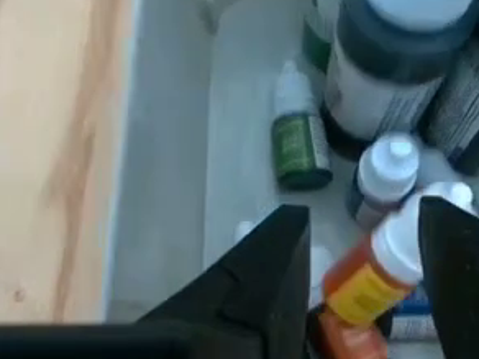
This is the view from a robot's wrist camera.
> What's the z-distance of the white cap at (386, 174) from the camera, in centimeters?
14.8
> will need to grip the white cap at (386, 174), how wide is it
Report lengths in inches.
0.7
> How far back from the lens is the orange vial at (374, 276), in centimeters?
13.1
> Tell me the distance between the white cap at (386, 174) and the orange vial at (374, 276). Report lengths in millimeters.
30
